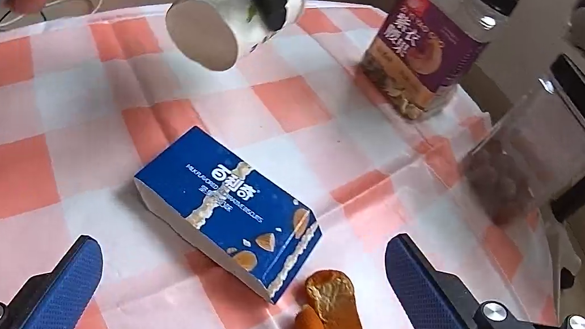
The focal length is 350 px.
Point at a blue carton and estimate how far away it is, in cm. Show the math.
Pixel: (246, 223)
Edges: (157, 156), (302, 264)
Size in pixels = √((302 − 157)² + (264 − 156)²) = 181 px
Physical size ≈ 10.7 cm
Depth = focal length × physical size ÷ size in pixels = 350 × 10.7 ÷ 181 = 20.7 cm
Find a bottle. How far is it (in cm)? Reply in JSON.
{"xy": [454, 6], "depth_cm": 25.3}
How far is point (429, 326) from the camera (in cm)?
7.5
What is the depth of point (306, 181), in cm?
25.5
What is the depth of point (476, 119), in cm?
38.7
